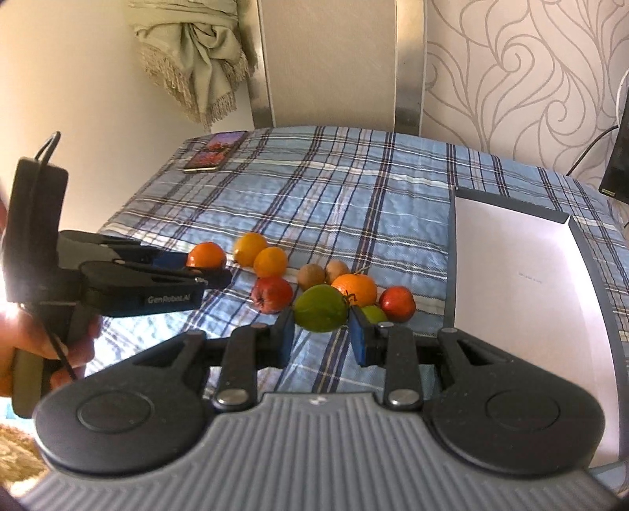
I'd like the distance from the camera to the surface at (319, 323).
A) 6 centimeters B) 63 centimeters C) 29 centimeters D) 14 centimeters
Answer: D
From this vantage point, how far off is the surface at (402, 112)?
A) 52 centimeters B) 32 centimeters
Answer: A
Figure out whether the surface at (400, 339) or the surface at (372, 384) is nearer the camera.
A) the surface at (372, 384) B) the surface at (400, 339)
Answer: B
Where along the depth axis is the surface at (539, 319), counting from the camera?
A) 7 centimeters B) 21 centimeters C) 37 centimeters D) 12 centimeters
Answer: B
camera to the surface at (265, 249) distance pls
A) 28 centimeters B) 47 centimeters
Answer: A
